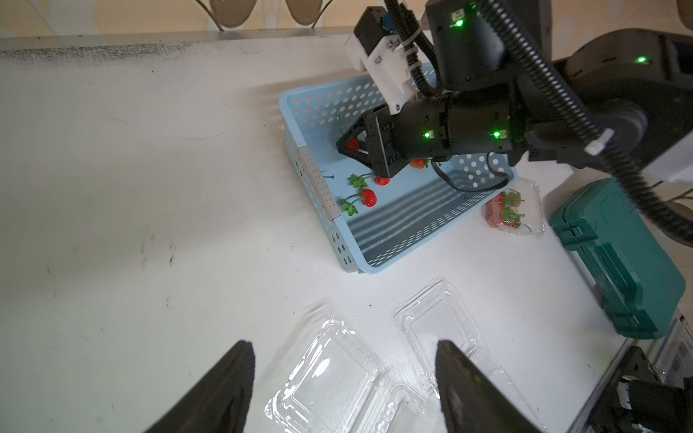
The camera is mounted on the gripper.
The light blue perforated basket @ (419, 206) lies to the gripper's right.
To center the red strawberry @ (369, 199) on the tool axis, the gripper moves 1.3 inches to the right and 1.9 inches down.
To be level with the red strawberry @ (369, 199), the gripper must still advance 10.0 inches.
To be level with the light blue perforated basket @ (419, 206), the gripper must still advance 11.2 inches.
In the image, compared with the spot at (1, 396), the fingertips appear higher.
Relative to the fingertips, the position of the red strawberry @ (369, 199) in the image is higher.
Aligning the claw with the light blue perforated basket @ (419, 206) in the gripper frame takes 4.6 inches to the right and 2.9 inches down.
